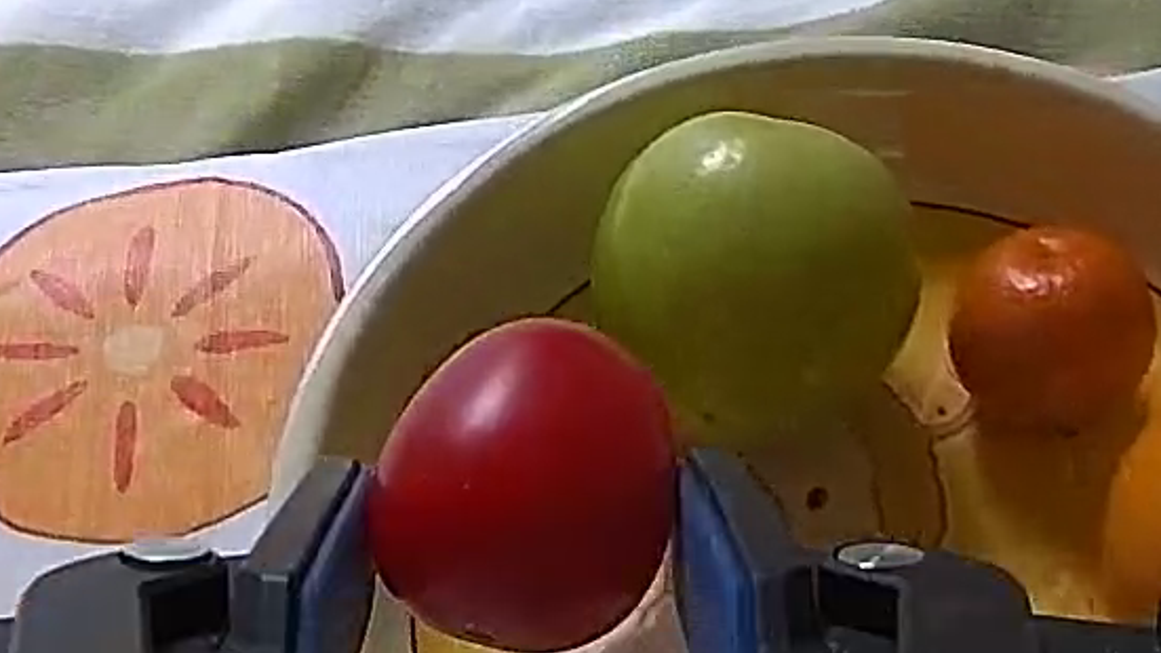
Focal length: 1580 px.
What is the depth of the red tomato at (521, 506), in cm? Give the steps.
Physical size: about 3.2 cm
Endpoints: (476, 644), (582, 326)
Apparent size = sqrt((582 - 476)^2 + (644 - 326)^2) = 335 px
Depth = focal length * physical size / apparent size = 1580 * 3.2 / 335 = 15.1 cm
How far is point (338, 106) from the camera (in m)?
0.580
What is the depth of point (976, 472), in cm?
26.3
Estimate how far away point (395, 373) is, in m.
0.257
